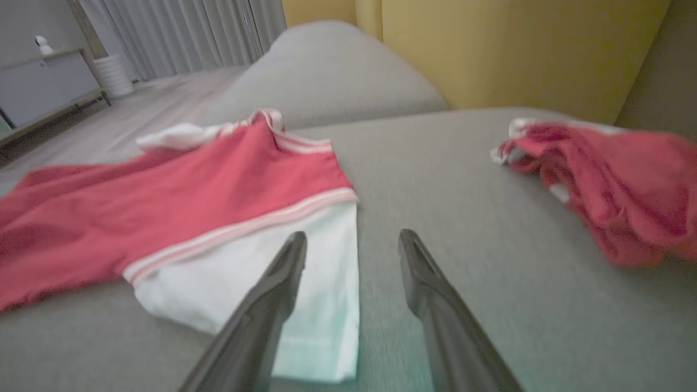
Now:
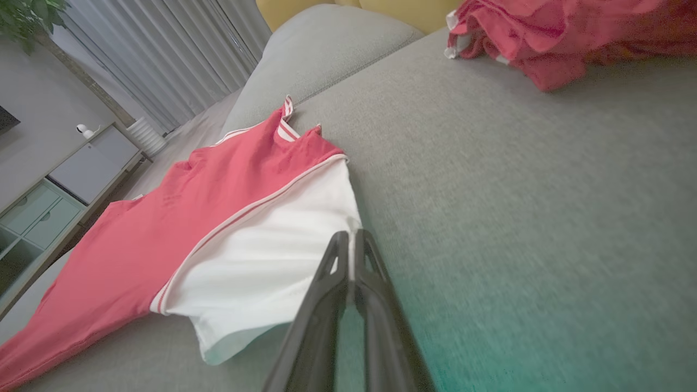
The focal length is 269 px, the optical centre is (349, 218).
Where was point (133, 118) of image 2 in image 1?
[105, 52]
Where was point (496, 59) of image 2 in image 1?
[550, 188]
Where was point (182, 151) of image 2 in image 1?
[149, 106]
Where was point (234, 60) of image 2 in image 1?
[238, 37]
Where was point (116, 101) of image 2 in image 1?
[93, 28]
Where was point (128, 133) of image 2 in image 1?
[94, 65]
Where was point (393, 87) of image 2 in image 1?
[428, 169]
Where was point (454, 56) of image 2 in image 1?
[501, 161]
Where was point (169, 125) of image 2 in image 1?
[144, 73]
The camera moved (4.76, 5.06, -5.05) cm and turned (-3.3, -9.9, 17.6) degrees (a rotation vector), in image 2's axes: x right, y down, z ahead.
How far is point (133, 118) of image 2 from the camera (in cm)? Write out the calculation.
In image 1: (105, 52)
Lens distortion: too large to triangulate
Estimated depth ~ 282.9 cm
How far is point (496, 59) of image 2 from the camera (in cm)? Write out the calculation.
In image 1: (550, 188)
Lens distortion: small
Corrected for the turn = (550, 188) rotated by (3.3, 9.9, -17.6) degrees = (612, 88)
Parallax in x = 612 - 496 = 116 px
Pixels from centre = 612 - 349 = 263 px
Depth = (focal length * move right - pixels from centre * move ahead) / parallax = (269 * 4.76 - 263 * (-5.05)) / 116 = (1280.44 - (-1328.15)) / 116 = 2608.59 / 116 = 22.5 cm
